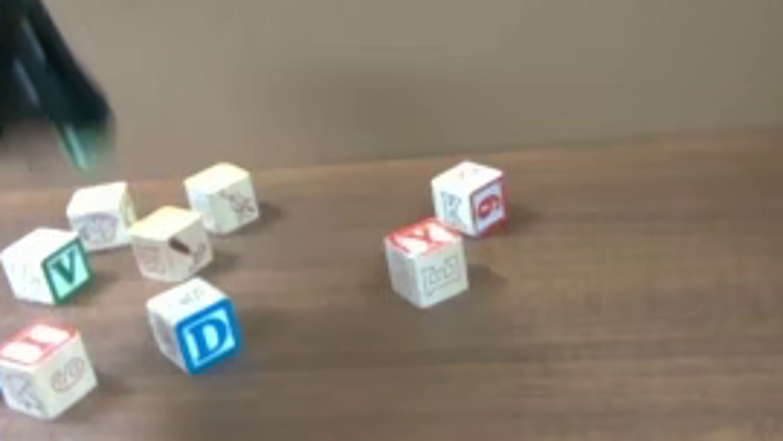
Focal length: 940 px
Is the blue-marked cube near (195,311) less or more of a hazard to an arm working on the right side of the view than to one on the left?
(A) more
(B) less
(B)
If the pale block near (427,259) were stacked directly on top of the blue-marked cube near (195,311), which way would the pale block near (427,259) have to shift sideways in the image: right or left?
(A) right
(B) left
(B)
